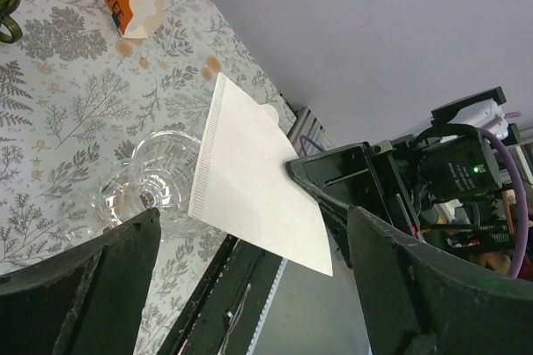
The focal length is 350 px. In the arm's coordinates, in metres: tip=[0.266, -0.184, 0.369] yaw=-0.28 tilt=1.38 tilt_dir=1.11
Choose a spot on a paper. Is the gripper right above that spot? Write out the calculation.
Paper: pixel (244, 194)
Spot straight below the gripper: (38, 286)
Error right in the picture ≈ 0.035 m
Error up in the picture ≈ 0.032 m
Picture right, in the arm's axes = (cos(yaw), sin(yaw)) = (cos(-0.28), sin(-0.28)) = (0.961, -0.276)
Picture up, in the arm's axes = (-sin(yaw), cos(yaw)) = (0.276, 0.961)
Move = error right × picture right + error up × picture up = 0.035 × (0.961, -0.276) + 0.032 × (0.276, 0.961) = (0.042, 0.021) m
Goal = tip + move = (0.266, -0.184) + (0.042, 0.021) = (0.308, -0.163) m
Length of the move = √(0.042² + 0.021²) = 0.047 m
Lined up (within 0.02 m)? 0.047 ≥ 0.02, so no
